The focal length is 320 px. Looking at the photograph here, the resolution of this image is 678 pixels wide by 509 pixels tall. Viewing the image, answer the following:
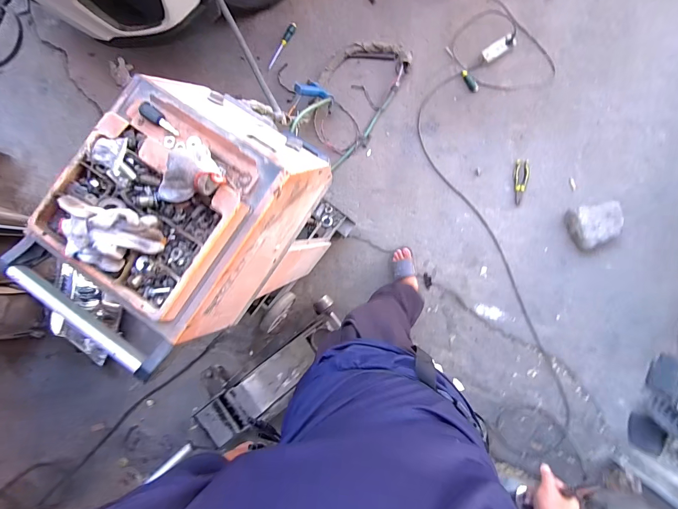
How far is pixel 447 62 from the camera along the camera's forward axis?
4.862 ft

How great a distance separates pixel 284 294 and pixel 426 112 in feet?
3.411

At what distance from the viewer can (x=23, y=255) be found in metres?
0.641

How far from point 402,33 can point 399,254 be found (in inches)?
40.94

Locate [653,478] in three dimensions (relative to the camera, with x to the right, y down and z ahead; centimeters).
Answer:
(111.8, 79.4, 114.3)

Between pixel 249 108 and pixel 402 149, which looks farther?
pixel 402 149

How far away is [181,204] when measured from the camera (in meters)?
0.591

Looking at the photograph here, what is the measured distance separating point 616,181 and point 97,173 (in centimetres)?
186.0

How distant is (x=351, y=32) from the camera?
1505mm

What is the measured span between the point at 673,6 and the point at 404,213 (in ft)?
5.092

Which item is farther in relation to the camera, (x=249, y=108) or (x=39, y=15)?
(x=39, y=15)

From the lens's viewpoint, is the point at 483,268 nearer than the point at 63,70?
Yes

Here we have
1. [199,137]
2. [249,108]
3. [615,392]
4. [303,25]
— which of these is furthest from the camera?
[303,25]

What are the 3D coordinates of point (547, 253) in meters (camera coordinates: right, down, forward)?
(0.905, -0.006, 1.394)

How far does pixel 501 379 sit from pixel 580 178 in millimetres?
947

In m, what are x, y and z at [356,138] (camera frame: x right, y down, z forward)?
(0.082, -0.530, 1.476)

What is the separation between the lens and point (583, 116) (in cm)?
143.4

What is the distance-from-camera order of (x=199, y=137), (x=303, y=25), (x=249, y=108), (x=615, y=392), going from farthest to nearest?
(x=303, y=25) > (x=615, y=392) > (x=249, y=108) > (x=199, y=137)

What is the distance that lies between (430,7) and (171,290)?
66.72 inches

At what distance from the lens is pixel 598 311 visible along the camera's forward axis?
4.467ft

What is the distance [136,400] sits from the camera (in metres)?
1.525

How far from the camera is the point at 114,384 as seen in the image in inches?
59.10

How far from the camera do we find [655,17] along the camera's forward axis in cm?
146.5
